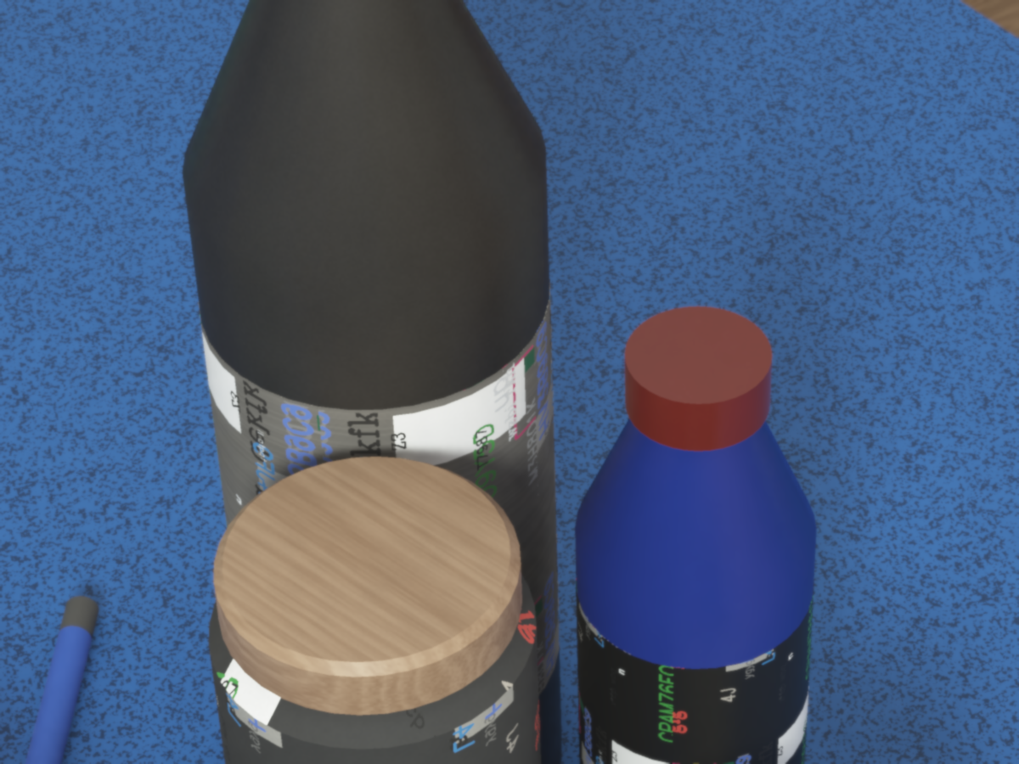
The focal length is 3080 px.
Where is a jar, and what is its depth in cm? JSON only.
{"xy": [374, 622], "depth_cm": 60.3}
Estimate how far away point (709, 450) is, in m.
0.625
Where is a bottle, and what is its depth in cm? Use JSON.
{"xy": [695, 560], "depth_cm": 63.8}
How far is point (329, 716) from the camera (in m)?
0.607
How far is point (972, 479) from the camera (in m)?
0.833
